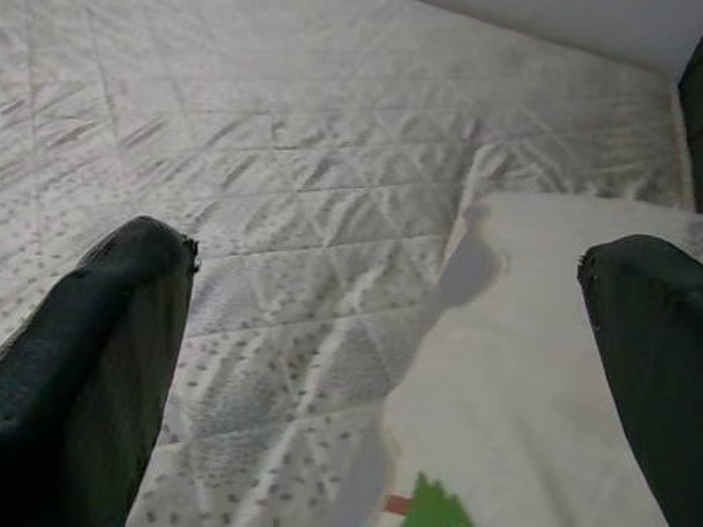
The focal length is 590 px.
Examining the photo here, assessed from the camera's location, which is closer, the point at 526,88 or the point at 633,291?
the point at 633,291

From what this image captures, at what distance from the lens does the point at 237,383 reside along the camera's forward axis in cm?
53.4

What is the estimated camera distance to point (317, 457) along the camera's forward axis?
50.3 cm

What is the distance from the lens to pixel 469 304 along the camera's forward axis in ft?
1.563

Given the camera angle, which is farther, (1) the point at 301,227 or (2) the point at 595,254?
(1) the point at 301,227

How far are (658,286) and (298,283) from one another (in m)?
0.559

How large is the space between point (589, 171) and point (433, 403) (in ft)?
2.040

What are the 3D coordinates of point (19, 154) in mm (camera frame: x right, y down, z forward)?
(-395, -131, 700)

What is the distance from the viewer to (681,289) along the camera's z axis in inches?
3.09

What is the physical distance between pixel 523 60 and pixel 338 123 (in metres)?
0.493

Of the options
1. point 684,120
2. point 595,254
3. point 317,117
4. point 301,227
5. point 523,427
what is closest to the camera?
point 595,254

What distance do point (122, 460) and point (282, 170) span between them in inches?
27.96

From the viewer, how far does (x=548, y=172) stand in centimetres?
87.9

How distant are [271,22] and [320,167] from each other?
458mm

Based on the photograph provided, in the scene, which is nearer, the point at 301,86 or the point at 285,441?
the point at 285,441

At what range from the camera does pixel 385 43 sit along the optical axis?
3.650ft

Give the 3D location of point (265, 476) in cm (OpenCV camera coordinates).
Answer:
(-6.8, 16.7, 48.1)

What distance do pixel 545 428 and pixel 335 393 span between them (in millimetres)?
226

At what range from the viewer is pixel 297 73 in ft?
3.165

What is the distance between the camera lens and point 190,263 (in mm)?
100

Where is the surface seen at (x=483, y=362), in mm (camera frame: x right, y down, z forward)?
(90, 67, 418)

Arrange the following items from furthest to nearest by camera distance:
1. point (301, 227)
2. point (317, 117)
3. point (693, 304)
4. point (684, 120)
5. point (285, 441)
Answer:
point (684, 120) → point (317, 117) → point (301, 227) → point (285, 441) → point (693, 304)

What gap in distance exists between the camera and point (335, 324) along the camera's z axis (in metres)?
0.604
